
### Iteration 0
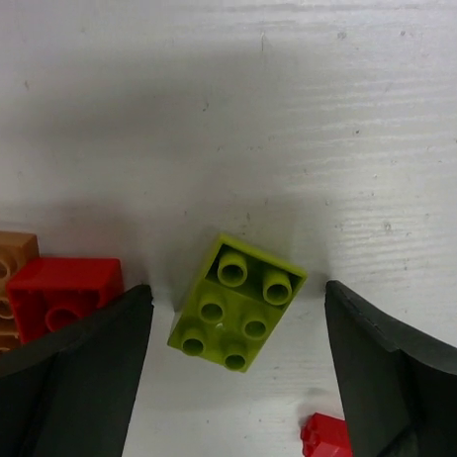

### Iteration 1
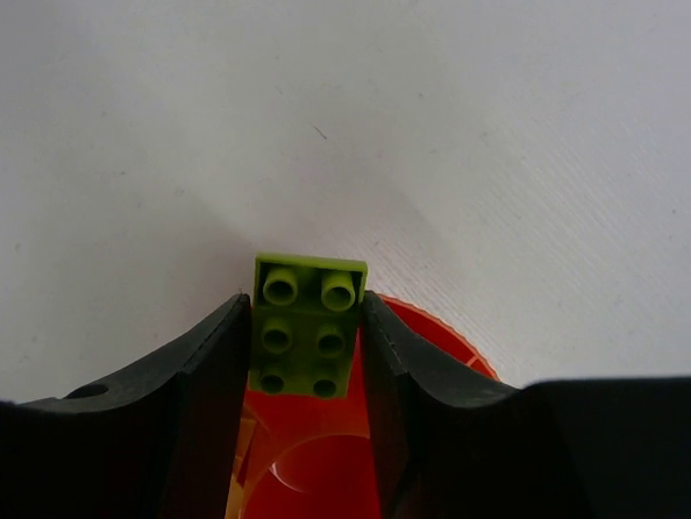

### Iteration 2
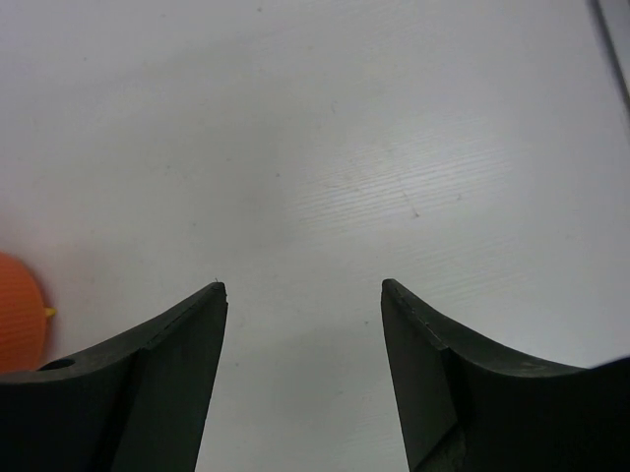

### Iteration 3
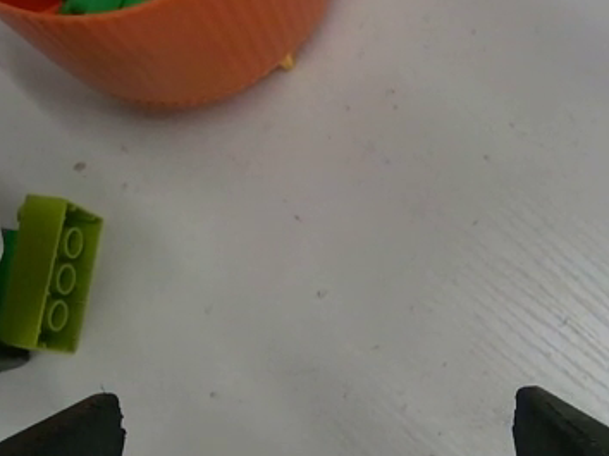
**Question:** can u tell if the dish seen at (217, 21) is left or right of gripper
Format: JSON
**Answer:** {"estimate": "left"}

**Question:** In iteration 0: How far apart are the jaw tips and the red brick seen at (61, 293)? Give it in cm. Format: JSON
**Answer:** {"estimate_cm": 6.2}

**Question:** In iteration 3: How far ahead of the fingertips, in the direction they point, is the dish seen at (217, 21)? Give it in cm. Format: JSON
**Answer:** {"estimate_cm": 14.3}

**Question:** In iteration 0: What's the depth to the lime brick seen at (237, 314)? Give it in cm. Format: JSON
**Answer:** {"estimate_cm": 13.5}

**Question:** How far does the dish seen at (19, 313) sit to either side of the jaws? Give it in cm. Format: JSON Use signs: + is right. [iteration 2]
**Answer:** {"right_cm": -23.8}

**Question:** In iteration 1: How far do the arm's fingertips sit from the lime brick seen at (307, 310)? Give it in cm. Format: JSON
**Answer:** {"estimate_cm": 2.0}

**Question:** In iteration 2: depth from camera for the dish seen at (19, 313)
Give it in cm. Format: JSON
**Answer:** {"estimate_cm": 31.5}

